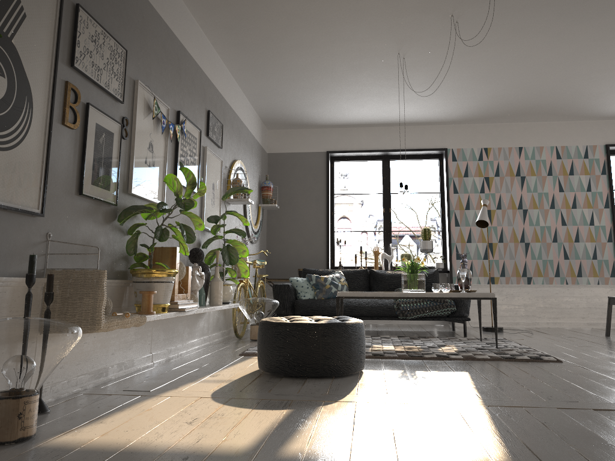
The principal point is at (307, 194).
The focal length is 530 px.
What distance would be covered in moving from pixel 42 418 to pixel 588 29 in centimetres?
539

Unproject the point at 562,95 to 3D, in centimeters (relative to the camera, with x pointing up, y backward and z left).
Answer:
(128, -684, -328)

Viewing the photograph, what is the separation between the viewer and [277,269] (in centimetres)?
805

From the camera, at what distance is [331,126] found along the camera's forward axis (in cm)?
825

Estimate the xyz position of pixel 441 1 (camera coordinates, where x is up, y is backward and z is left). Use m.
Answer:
(1.67, -4.60, -1.16)

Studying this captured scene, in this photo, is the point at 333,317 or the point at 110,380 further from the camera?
the point at 333,317

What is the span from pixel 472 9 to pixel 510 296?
445 centimetres

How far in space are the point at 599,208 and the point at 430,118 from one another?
108 inches

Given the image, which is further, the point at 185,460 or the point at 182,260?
the point at 182,260

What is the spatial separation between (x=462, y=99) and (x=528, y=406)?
5113 millimetres

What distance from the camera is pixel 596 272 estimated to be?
296 inches

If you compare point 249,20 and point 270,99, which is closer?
point 249,20

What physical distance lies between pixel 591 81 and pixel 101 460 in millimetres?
6571

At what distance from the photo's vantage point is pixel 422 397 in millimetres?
2736

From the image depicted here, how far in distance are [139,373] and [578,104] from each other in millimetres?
6486

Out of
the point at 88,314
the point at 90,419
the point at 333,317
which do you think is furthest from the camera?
the point at 333,317

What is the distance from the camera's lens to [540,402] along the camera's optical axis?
2633 mm

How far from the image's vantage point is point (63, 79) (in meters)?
2.79

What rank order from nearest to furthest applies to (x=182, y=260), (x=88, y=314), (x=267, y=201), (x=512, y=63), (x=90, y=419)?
1. (x=90, y=419)
2. (x=88, y=314)
3. (x=182, y=260)
4. (x=512, y=63)
5. (x=267, y=201)

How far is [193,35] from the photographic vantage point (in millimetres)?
4899

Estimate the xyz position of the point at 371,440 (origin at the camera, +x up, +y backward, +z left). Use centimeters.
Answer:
(-92, -197, -24)

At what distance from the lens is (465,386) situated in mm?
3032

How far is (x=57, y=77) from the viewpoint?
8.97ft
